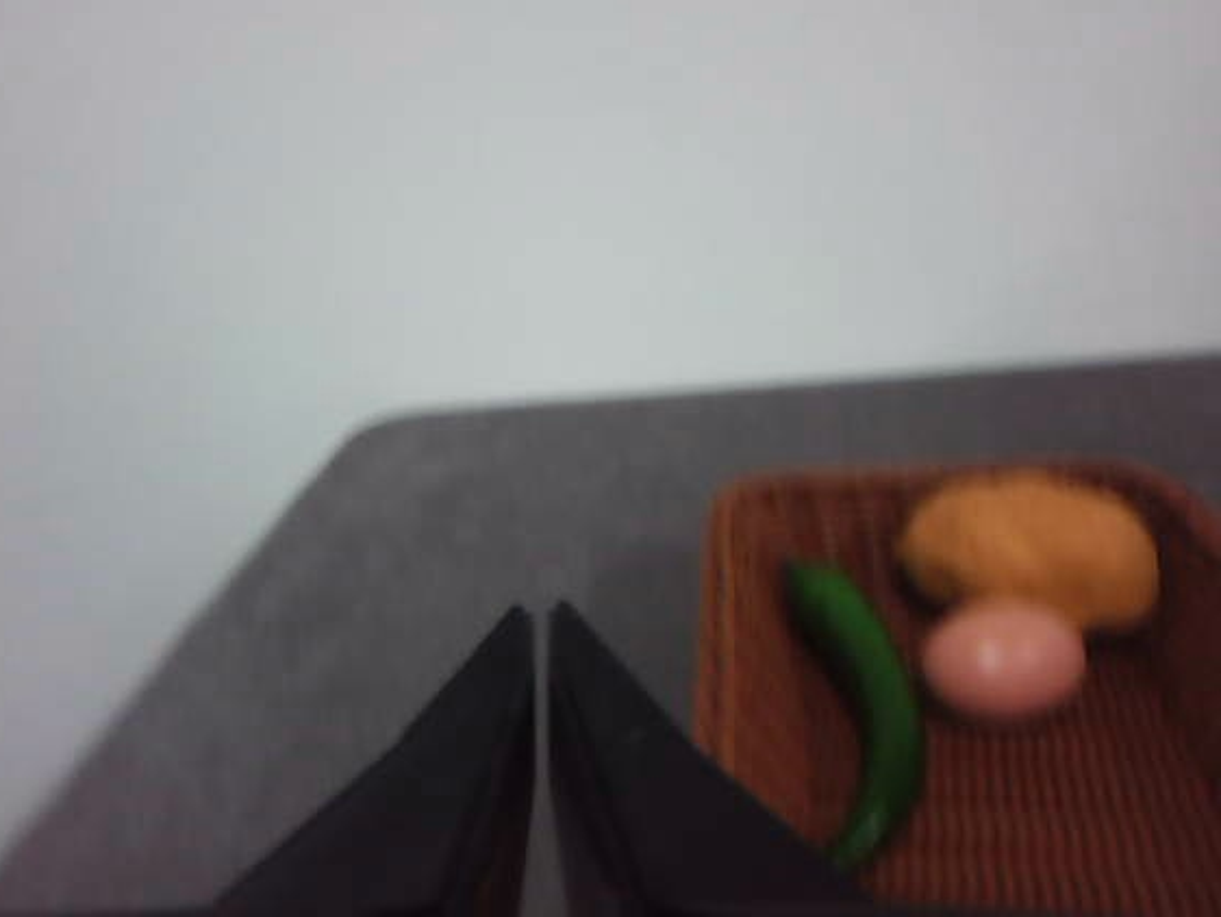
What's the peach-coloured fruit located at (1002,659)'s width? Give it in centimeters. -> 3.9 cm
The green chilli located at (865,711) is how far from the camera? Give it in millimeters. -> It's 355 mm away.
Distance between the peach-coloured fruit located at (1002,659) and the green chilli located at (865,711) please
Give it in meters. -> The distance is about 0.052 m.
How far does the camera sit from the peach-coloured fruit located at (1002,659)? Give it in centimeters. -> About 35.4 cm from the camera.
